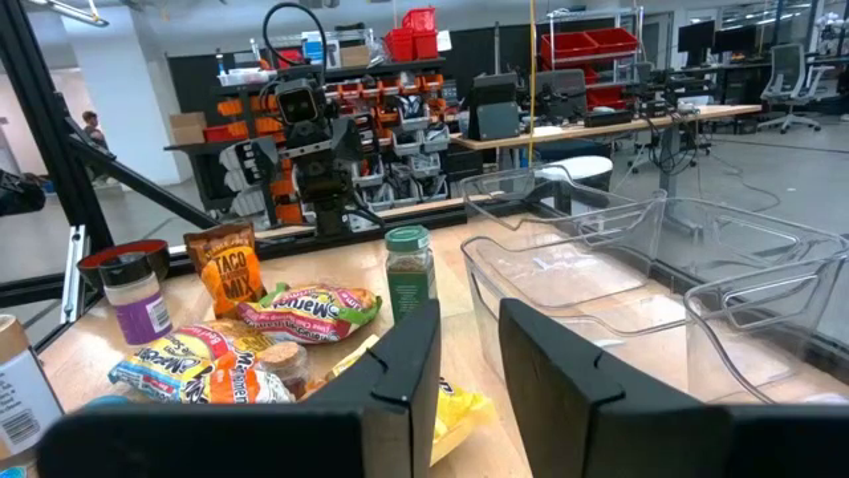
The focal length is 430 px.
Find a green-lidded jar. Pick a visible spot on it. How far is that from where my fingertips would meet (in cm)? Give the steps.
Where the fingertips would meet: pixel (468, 314), depth ≈ 10.9 cm
Green-lidded jar: pixel (407, 270), depth ≈ 42.4 cm
Ahead = object depth − fingertip depth = 42.4 − 10.9 = 31.5 cm
Right of the fingertips ≈ -2.9 cm
Down from the fingertips ≈ 1.0 cm
Straight-line distance = √(ahead² + right² + down²) = √(31.5² + (-2.9)² + 1.0²) = 31.6 cm
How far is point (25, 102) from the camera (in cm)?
57.4
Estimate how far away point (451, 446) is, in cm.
28.0
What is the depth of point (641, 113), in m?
2.547
